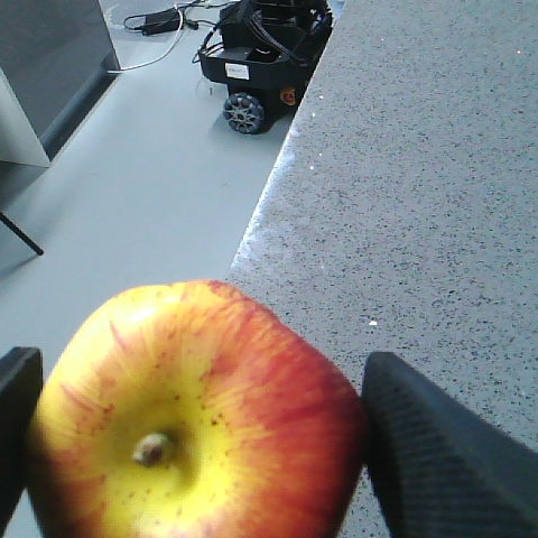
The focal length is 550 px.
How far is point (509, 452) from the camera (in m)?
0.08
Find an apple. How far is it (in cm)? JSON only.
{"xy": [191, 419], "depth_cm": 10.2}
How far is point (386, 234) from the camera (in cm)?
48.5
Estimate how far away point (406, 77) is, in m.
0.63
